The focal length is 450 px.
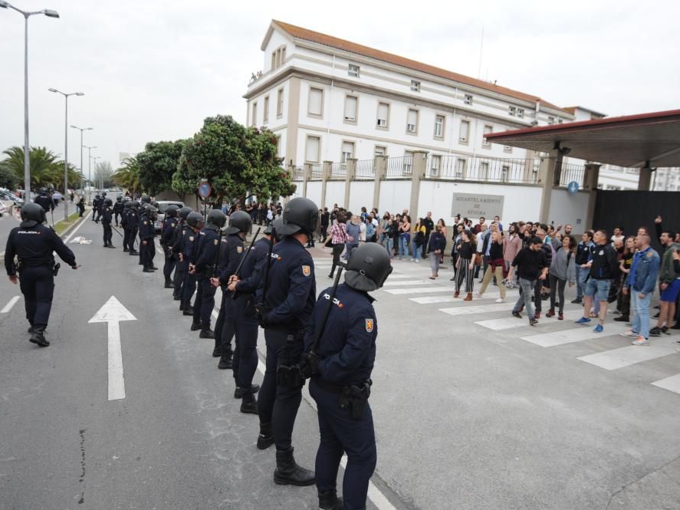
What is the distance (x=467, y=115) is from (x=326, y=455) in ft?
135

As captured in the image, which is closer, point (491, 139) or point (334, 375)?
point (334, 375)

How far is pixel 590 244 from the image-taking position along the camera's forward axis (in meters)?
10.7

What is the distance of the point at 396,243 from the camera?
1820 centimetres

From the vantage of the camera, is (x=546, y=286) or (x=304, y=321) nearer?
(x=304, y=321)

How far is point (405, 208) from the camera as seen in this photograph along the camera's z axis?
19976 mm

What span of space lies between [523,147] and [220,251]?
15344 millimetres

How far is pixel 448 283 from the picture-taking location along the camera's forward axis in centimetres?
1309

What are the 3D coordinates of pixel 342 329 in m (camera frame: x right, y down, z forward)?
(0.02, 0.48, 2.88)

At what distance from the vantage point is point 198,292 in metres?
7.53

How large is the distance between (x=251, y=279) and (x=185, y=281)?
457 centimetres

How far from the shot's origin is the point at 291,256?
377 cm

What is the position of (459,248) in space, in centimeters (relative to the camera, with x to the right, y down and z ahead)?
(295, -15, 1103)

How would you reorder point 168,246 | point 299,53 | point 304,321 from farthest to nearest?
point 299,53 > point 168,246 > point 304,321

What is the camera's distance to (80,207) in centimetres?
3380

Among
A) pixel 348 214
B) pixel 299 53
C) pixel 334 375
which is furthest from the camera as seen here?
pixel 299 53

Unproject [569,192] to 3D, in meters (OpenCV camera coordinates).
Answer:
(9.05, -2.47, 17.50)

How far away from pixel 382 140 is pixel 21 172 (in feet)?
153

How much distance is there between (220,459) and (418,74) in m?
38.0

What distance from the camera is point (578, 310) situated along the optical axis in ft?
33.9

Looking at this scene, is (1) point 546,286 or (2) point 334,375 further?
(1) point 546,286

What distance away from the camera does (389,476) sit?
12.1ft

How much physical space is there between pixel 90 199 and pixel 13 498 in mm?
79221
